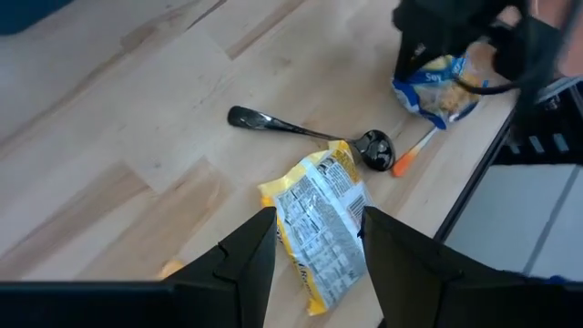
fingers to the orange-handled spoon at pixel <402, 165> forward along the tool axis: 23.9 cm
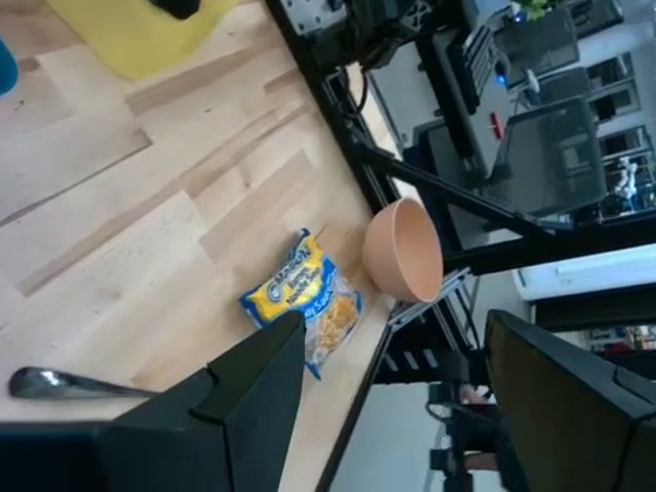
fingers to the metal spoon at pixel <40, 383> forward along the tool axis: 12.9 cm
